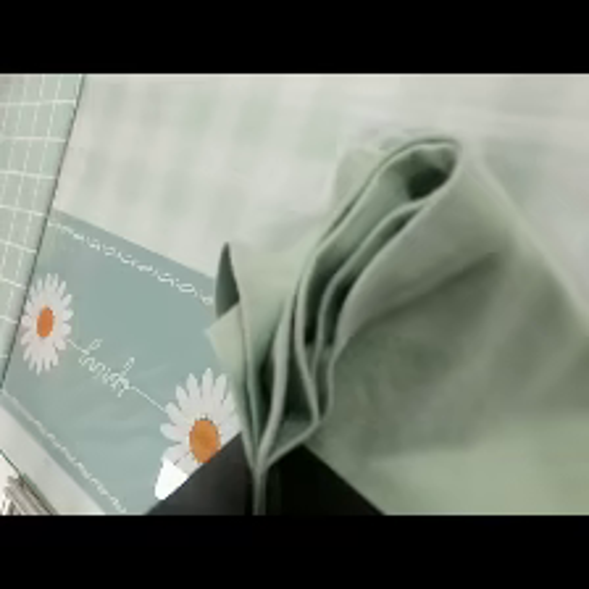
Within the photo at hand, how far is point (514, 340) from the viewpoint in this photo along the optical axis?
1.064ft

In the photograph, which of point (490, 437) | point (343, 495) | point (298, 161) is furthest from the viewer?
point (298, 161)

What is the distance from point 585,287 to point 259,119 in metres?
0.277

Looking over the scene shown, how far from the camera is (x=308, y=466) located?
0.529 ft

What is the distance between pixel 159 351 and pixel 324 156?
8.67 inches

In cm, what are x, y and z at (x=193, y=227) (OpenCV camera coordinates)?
(-5.4, -8.6, 52.0)

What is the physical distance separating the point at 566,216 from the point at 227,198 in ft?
0.843

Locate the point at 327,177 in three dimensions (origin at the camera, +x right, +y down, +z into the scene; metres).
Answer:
(0.051, -0.107, 0.432)

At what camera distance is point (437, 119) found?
1.275ft

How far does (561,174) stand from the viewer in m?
0.342

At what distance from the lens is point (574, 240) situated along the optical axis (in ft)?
1.094

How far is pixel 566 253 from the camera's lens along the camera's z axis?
33.3 centimetres

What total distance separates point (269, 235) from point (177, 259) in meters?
0.106

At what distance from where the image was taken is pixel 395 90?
40.8cm

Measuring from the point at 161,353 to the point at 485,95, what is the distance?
32.0 centimetres

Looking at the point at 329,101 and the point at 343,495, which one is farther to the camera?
the point at 329,101

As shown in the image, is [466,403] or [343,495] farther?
[466,403]

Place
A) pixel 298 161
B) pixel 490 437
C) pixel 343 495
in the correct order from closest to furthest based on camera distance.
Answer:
pixel 343 495
pixel 490 437
pixel 298 161

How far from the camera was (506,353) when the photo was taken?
327mm

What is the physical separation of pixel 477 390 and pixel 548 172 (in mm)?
132

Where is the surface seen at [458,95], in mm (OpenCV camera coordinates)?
(128, -146, 380)

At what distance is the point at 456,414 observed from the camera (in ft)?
1.105
